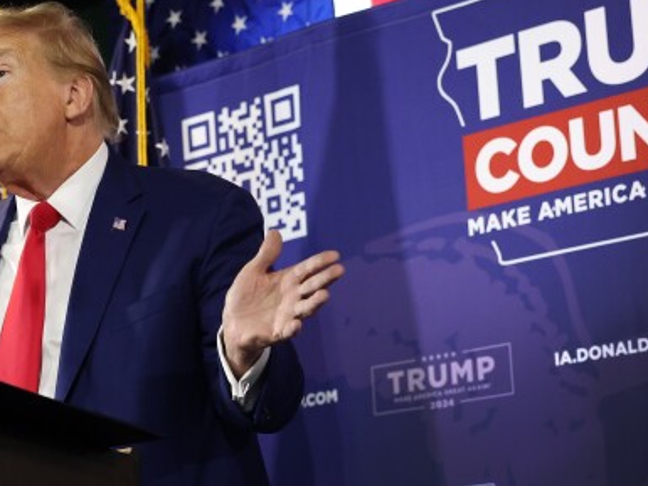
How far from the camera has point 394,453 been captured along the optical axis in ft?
12.7

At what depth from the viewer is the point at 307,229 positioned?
13.7 feet

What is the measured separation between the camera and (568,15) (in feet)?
12.4

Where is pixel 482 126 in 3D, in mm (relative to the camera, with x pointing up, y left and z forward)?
(287, -390, 3888)

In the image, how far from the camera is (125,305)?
2.24 metres

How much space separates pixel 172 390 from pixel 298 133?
210 cm

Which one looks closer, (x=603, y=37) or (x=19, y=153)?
(x=19, y=153)

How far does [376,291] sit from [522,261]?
0.43 m

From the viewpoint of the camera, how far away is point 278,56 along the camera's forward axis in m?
4.32

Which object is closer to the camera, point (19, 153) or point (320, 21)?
point (19, 153)

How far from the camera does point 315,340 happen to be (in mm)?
4067

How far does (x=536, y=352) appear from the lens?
3684mm

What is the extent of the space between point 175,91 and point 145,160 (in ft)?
0.79

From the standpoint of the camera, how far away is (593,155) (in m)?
3.68

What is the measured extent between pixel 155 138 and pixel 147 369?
7.79 feet

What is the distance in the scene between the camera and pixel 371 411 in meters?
3.94

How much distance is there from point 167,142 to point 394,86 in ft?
2.66

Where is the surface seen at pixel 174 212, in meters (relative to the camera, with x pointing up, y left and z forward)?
(0.05, 0.23, 2.37)

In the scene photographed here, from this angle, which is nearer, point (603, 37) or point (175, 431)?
point (175, 431)

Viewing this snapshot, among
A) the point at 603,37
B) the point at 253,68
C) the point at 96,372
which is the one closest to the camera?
the point at 96,372

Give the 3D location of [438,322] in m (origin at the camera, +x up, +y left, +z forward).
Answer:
(-0.20, -0.28, 3.86)

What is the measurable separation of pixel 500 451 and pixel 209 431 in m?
1.60

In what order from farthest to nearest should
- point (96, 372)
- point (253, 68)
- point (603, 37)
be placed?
1. point (253, 68)
2. point (603, 37)
3. point (96, 372)
